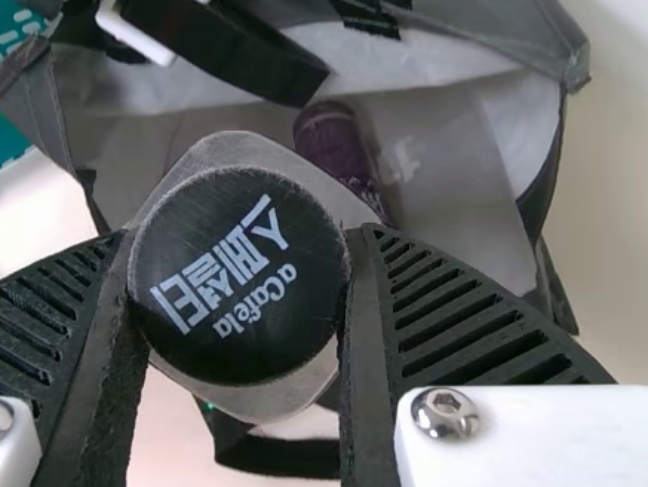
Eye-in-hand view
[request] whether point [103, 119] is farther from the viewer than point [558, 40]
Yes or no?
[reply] Yes.
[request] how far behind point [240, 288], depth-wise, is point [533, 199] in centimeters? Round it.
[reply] 16 cm.
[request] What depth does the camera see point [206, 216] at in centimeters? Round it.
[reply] 10 cm.
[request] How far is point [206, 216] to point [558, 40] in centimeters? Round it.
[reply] 20 cm.
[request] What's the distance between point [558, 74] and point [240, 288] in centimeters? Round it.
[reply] 17 cm.
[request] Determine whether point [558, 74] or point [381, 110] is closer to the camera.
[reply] Point [558, 74].
